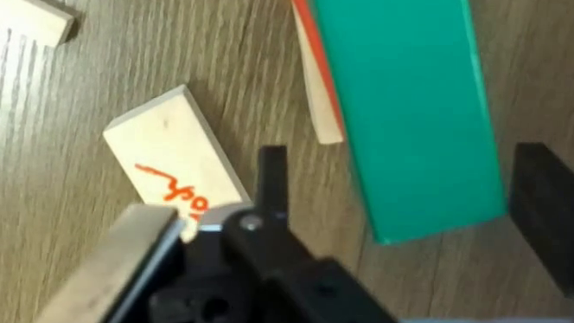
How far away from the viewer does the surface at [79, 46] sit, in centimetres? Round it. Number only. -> 21
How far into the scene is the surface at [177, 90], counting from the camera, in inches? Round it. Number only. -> 8
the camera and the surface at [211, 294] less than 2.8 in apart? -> no
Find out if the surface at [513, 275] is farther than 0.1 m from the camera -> yes
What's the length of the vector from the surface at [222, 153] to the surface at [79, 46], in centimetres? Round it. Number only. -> 6
